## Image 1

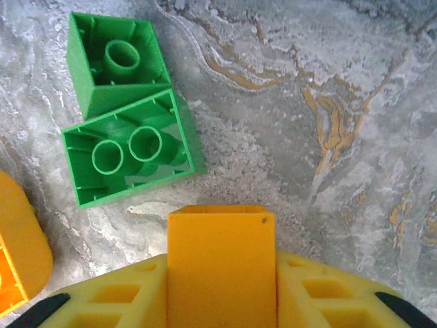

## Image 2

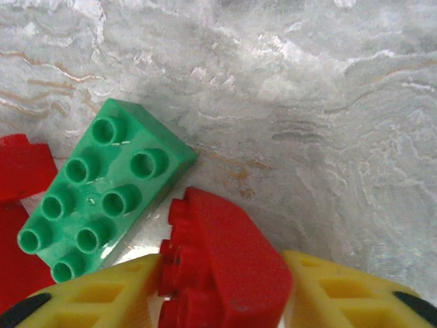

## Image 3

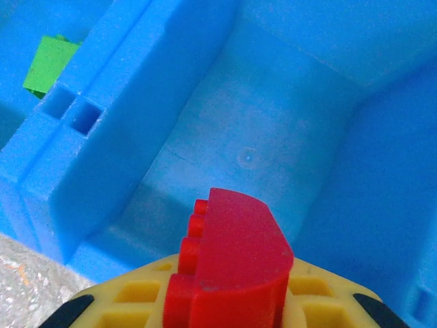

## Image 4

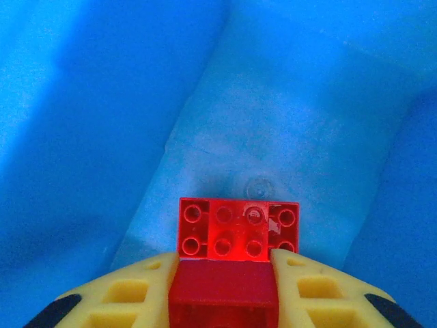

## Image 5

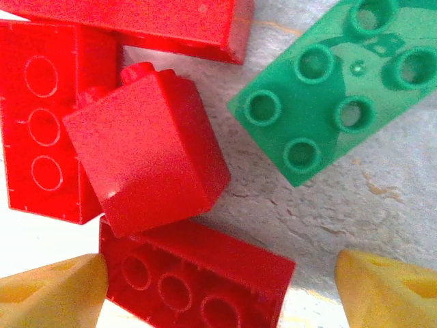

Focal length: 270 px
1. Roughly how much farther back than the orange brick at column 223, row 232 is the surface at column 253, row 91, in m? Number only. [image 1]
0.036
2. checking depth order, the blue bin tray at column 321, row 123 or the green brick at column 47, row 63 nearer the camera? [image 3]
green brick
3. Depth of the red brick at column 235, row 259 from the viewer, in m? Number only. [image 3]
0.062
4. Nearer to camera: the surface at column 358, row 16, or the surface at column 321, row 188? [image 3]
surface at column 358, row 16
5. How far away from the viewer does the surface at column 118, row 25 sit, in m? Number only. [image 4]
0.070
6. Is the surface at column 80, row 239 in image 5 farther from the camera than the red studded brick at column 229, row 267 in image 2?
Yes
